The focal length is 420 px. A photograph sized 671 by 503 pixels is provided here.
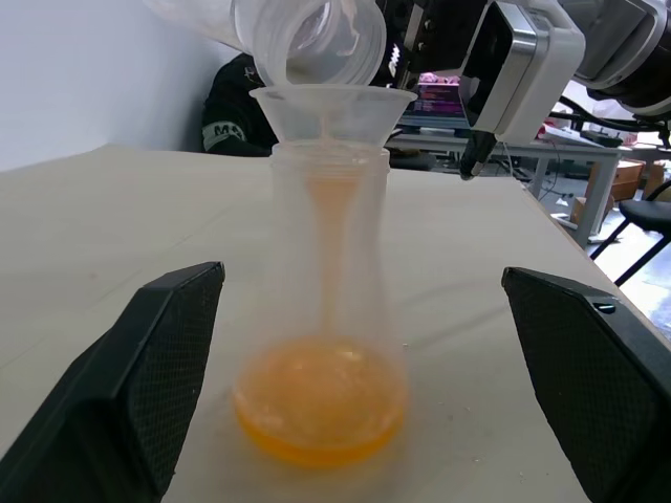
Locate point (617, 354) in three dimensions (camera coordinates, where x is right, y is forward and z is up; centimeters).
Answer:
(4.3, 6.3, -1.6)

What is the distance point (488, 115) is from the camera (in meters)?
0.164

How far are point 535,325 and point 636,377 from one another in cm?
2.9

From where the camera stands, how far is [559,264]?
15.41 inches

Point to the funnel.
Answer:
[332, 108]

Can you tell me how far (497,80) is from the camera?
153 mm

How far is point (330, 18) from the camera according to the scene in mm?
167

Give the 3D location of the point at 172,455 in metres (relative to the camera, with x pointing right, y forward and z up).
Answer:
(-0.028, 0.070, -0.035)

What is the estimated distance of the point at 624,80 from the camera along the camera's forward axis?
0.261 metres

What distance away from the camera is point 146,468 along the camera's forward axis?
6.1 cm

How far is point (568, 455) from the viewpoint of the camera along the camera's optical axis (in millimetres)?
74

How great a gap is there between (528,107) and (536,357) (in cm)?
10.8

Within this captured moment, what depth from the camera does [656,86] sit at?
257 mm

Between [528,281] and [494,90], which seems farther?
[494,90]

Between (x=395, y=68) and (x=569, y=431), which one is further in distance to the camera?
(x=395, y=68)

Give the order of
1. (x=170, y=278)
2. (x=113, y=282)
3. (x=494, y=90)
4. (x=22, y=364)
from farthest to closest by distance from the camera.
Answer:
(x=113, y=282)
(x=22, y=364)
(x=494, y=90)
(x=170, y=278)

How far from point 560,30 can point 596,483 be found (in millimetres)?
141

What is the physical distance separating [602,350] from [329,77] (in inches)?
6.07

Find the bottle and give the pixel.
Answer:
(322, 347)
